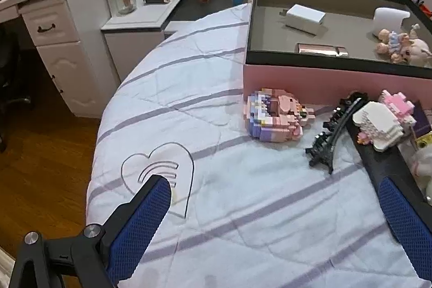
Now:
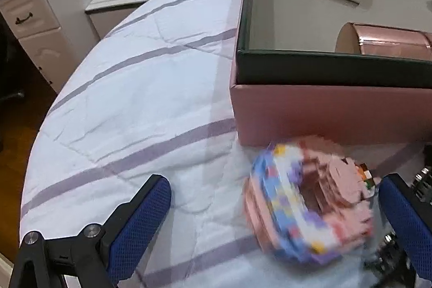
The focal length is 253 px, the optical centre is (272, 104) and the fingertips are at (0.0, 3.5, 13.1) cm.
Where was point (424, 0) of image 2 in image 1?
[366, 31]
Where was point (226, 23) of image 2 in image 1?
[236, 44]
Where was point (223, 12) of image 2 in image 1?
[234, 38]
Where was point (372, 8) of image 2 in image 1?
[323, 37]
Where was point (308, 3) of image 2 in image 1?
[284, 35]
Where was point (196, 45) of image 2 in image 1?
[220, 55]
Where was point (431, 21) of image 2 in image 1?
[366, 44]
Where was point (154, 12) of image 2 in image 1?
[190, 35]
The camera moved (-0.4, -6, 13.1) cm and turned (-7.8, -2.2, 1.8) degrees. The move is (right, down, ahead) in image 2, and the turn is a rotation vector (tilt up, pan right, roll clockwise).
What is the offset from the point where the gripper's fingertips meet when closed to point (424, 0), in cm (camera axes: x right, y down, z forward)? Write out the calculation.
Same point in image 1: (366, 31)
Lens distortion: too large to triangulate
Depth ≈ 22.4 cm
Right of the camera ≈ 16.8 cm
Down from the camera ≈ -11.5 cm
From the fingertips = (right, down, depth) - fingertips = (16.8, -11.5, 22.4) - (0.0, 3.5, 13.1) = (16.8, -15.0, 9.3) cm
Would closing now pinch that exact spot? no
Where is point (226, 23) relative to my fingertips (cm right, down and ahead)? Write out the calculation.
Same point in image 1: (236, 44)
Lens distortion: small
With the camera's turn undone = (236, 44) rotated by (7.8, 2.2, -1.8) degrees = (242, 8)
Shift in x = 242 - 226 = 16 px
Pixels from centre = 242 - 272 = -30 px
Depth = (focal length × move right - pixels from centre × move ahead) / shift = (253 × (-0.4) - (-30) × 13.1) / 16 = (-101.2 - (-393)) / 16 = 291.8 / 16 = 18.2 cm
Right of the camera ≈ -3.5 cm
Down from the camera ≈ -6.1 cm
From the fingertips = (right, down, depth) - fingertips = (-3.5, -6.1, 18.2) - (0.0, 3.5, 13.1) = (-3.5, -9.6, 5.1) cm
Would closing now pinch that exact spot? no
